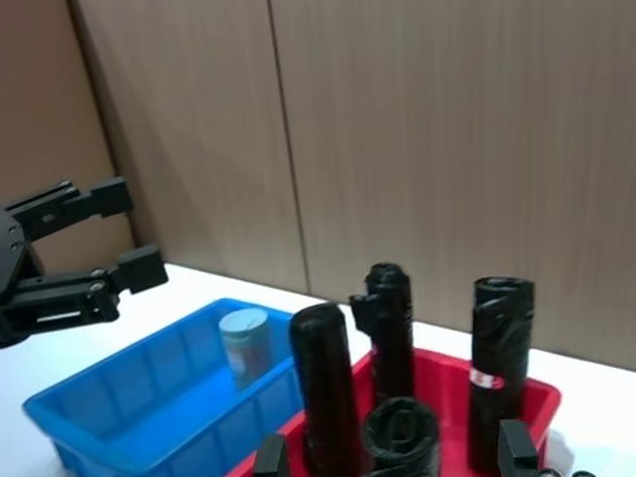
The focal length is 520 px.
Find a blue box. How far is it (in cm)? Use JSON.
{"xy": [151, 423], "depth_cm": 52.4}
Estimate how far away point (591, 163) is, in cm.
49.9
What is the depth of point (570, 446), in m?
0.46
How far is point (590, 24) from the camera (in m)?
0.45
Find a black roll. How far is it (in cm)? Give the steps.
Position in the image: (400, 434)
Opposite edges: (365, 473), (439, 471)
Size in pixels = sqrt((439 - 365)**2 + (473 - 471)**2) = 74 px
Physical size ~ 3.5 cm
Distance from the camera = focal length * physical size / size in pixels = 520 * 3.5 / 74 = 24.6 cm
